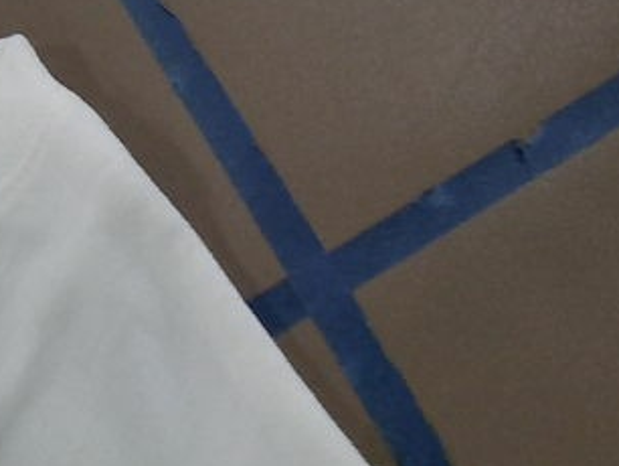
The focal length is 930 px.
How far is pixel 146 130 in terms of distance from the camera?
221 millimetres

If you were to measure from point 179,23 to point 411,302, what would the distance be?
0.297 feet

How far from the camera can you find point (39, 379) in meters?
0.203

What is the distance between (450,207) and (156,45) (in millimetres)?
83

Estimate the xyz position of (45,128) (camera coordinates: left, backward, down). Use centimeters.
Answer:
(6.2, -21.7, -2.4)

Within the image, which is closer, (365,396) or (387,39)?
(365,396)

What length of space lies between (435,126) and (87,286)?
84 millimetres

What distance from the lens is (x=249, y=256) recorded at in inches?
8.07

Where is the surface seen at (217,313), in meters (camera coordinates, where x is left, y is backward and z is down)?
(0.019, -0.197, 0.017)

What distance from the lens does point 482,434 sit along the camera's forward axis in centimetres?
18.3

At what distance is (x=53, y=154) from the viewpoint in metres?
0.215

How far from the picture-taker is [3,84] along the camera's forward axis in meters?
0.226

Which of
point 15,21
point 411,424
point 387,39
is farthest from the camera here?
point 15,21

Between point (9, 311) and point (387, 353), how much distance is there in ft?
0.284

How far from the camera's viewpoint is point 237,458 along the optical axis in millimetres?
188

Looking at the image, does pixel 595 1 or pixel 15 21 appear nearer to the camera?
pixel 595 1

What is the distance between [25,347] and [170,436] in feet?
0.135

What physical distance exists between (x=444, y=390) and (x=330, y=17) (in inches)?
3.54

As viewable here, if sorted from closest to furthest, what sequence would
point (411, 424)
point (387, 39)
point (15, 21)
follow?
point (411, 424) < point (387, 39) < point (15, 21)

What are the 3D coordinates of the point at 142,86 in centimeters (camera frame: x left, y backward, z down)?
(4.0, -22.4, -3.5)

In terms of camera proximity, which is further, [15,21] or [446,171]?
[15,21]

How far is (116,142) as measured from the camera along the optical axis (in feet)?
0.696

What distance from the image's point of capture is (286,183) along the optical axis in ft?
0.684
